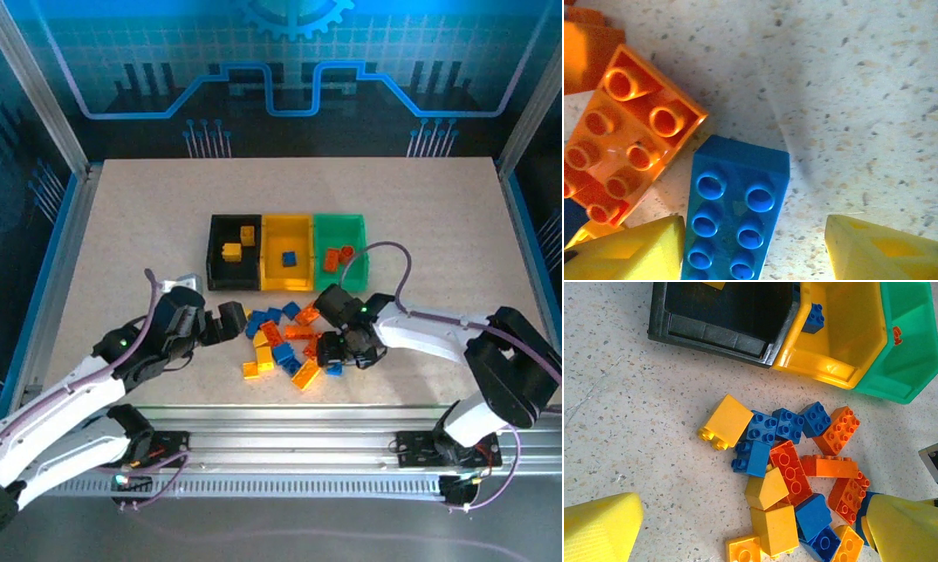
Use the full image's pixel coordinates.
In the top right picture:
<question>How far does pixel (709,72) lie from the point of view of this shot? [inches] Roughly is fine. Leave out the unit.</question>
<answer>3</answer>
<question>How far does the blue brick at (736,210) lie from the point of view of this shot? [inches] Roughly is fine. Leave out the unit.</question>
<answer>3</answer>
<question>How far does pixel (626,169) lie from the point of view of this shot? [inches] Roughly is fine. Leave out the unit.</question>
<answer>3</answer>
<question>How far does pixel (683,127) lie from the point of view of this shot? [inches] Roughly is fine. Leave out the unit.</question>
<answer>3</answer>
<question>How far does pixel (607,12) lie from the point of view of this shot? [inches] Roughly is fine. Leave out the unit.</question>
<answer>3</answer>
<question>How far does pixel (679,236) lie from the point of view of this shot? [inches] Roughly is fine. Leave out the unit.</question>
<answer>3</answer>
